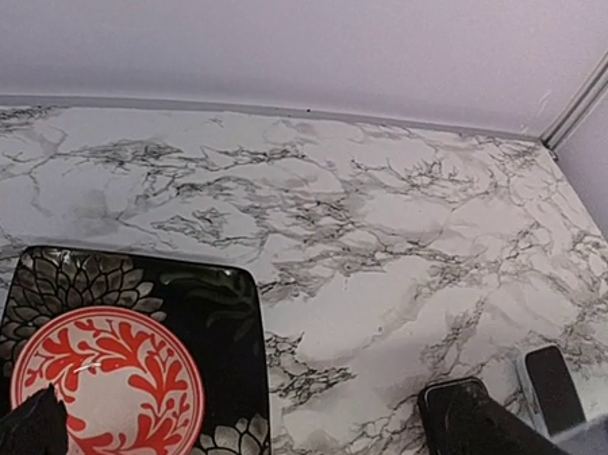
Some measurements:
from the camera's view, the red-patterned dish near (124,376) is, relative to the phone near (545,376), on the left.
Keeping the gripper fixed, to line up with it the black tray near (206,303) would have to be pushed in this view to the right.
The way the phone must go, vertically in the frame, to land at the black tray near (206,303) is up.
